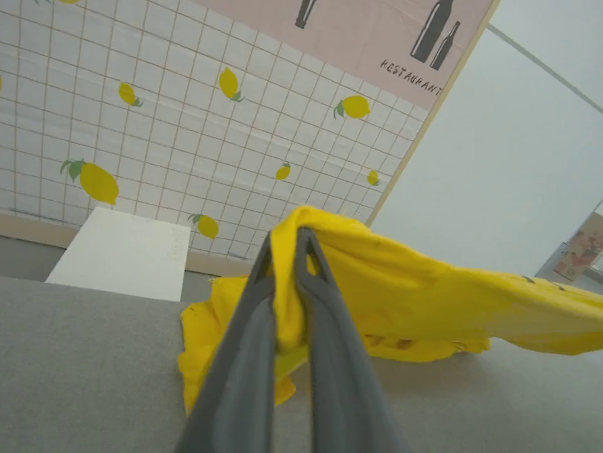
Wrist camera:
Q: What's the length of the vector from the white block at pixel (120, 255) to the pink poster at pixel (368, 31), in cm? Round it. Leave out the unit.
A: 66
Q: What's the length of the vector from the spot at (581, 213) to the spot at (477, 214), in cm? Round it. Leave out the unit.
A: 56
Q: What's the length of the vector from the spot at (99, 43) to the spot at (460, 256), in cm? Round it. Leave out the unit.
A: 138
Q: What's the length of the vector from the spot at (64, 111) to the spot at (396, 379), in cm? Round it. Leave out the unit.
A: 69
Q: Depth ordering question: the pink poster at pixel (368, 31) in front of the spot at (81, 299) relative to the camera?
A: nope
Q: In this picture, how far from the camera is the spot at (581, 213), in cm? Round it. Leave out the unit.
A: 137
